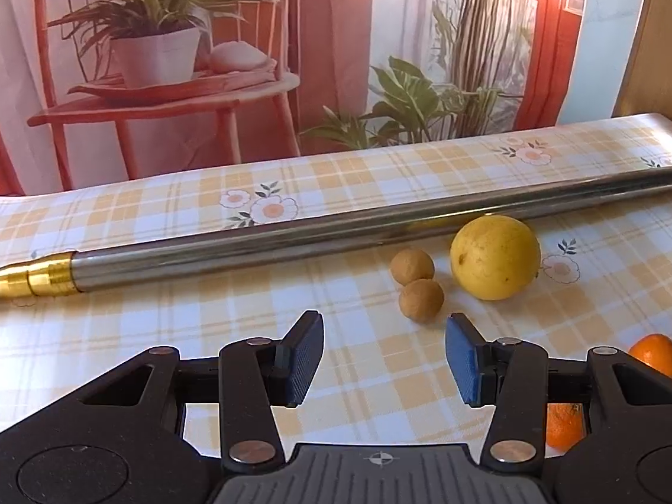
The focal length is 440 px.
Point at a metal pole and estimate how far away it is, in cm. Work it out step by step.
Location: (280, 242)
Edges: (353, 211), (358, 248)
Apparent size = √((358 − 353)² + (248 − 211)²) = 37 px
Physical size ≈ 2.6 cm
Depth = focal length × physical size ÷ apparent size = 440 × 2.6 ÷ 37 = 30.9 cm
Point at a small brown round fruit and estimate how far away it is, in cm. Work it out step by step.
Location: (421, 298)
Edges: (411, 319), (431, 279)
Apparent size = √((431 − 411)² + (319 − 279)²) = 45 px
Physical size ≈ 2.8 cm
Depth = focal length × physical size ÷ apparent size = 440 × 2.8 ÷ 45 = 27.4 cm
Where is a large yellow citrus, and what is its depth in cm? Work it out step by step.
Location: (494, 253)
Edges: (450, 257), (540, 257)
Apparent size = 540 − 450 = 90 px
Physical size ≈ 5.8 cm
Depth = focal length × physical size ÷ apparent size = 440 × 5.8 ÷ 90 = 28.4 cm
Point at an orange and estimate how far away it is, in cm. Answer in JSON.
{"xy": [658, 352], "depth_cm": 21.8}
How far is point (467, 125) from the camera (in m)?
0.773
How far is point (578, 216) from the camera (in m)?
0.365
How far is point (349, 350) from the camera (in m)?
0.254
